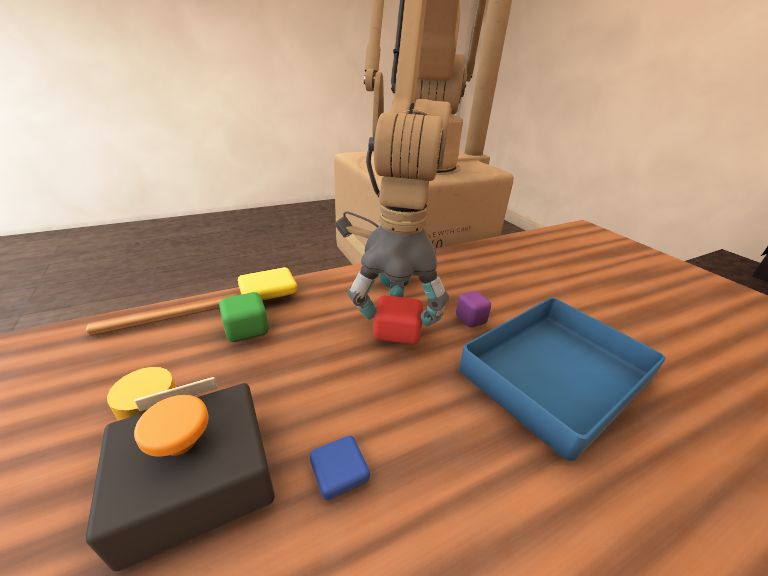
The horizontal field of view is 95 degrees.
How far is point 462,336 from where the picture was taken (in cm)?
55.2

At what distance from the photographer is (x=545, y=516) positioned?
0.34 metres

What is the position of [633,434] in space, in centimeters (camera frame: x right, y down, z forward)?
(29.6, 17.4, 41.6)

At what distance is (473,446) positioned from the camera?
39.3 centimetres

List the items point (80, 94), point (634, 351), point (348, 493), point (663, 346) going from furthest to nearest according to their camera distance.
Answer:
point (80, 94) → point (663, 346) → point (634, 351) → point (348, 493)

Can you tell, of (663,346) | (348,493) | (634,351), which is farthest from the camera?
(663,346)

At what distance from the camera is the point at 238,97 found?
2643 millimetres

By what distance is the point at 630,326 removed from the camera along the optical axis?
59.5 cm

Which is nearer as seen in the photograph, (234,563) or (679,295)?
(234,563)

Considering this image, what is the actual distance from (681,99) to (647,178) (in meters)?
0.43

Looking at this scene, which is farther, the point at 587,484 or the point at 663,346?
the point at 663,346

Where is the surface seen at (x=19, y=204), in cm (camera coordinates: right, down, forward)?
(-247.9, -56.8, 238.9)

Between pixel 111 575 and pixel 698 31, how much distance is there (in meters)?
2.87

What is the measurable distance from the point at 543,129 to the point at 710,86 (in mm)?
1037

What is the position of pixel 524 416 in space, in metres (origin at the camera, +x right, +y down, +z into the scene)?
(0.164, 0.150, 0.410)

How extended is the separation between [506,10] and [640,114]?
1.89m

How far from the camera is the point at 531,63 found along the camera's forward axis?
2.71m

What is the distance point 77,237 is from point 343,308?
2.83 metres

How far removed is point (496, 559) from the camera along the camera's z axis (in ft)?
1.00

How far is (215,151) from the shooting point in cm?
275.2

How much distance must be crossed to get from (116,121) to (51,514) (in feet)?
9.54

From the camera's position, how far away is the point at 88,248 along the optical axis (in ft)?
7.68

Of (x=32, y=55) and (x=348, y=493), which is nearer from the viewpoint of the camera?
(x=348, y=493)
